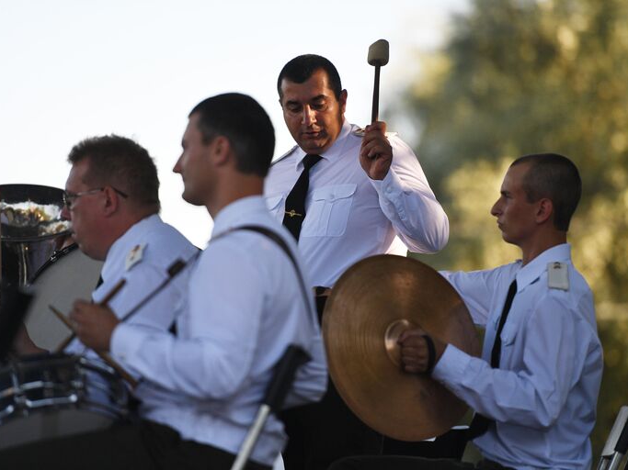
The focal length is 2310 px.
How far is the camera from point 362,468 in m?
9.13

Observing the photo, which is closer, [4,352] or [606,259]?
[4,352]

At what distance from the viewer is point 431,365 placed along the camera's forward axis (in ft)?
29.2

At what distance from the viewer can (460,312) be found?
31.2 ft

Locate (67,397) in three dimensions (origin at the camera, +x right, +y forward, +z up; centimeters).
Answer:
(-74, 694, -49)

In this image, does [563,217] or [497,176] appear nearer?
[563,217]

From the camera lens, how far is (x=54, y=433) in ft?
23.5

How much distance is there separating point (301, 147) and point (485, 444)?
2816 mm

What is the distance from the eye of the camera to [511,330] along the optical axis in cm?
916

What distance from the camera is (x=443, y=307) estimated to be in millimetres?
9417

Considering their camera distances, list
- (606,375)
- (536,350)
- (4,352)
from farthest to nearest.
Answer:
(606,375) > (536,350) > (4,352)

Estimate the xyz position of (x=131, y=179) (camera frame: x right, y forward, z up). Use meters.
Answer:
(-0.69, 8.75, 0.21)

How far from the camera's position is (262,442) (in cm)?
713

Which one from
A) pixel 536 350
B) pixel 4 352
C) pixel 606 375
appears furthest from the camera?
pixel 606 375

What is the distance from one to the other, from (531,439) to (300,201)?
2.83m

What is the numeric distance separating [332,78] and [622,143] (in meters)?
21.2

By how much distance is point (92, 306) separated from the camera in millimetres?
6848

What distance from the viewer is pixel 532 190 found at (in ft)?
31.4

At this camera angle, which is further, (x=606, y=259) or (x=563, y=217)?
(x=606, y=259)

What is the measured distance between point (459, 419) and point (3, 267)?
300cm

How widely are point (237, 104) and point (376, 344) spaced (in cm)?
175

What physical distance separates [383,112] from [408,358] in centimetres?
3057

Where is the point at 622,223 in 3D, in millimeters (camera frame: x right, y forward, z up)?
(4151, 31099, 155)
